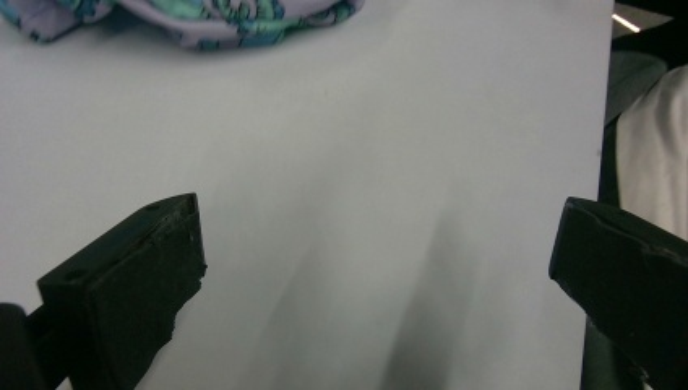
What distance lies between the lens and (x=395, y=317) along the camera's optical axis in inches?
5.10

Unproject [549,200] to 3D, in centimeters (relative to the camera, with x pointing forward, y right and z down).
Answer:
(15.9, 9.3, 0.2)

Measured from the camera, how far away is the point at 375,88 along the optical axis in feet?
0.594

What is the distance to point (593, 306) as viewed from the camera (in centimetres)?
7.8

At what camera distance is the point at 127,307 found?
63 mm

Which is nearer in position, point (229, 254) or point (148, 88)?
point (229, 254)

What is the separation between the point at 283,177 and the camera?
0.500 ft

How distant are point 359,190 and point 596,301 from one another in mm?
93

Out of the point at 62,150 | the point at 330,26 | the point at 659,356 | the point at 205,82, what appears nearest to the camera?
the point at 659,356

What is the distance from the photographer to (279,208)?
14.6 cm

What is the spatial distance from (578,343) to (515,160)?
0.267 feet

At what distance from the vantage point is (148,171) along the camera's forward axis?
0.485 ft

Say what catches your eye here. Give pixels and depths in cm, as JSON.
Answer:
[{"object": "cloth", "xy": [195, 20], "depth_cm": 16.7}]

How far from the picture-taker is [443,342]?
0.417 feet

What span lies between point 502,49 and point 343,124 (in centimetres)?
11.1

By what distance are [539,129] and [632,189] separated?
0.070 m

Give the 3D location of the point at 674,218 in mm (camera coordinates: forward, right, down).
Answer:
(182, 172, 12)

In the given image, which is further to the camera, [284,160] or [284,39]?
[284,39]
